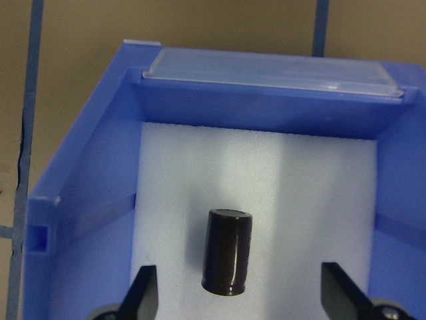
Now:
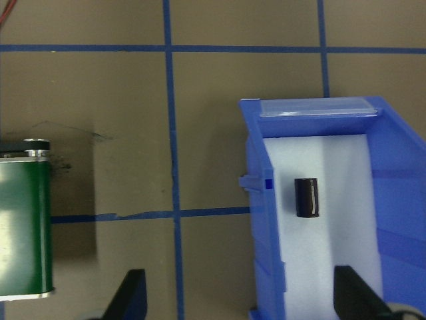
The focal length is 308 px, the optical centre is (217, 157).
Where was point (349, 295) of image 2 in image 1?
on the gripper
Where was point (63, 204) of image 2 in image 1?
out of view
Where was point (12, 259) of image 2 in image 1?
out of view
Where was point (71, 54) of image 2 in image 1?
out of view
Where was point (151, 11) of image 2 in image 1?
out of view
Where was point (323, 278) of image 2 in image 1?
out of view
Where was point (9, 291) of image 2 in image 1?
out of view
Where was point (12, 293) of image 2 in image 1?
out of view
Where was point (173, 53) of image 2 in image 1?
out of view
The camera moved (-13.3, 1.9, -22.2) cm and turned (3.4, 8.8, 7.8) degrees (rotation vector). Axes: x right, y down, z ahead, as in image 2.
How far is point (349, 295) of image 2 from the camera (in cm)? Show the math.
In image 1: it moves with the camera, so can't triangulate
Depth ≈ 12.7 cm
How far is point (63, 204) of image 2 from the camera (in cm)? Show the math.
In image 1: out of view, so can't triangulate
Depth ≈ 41.9 cm
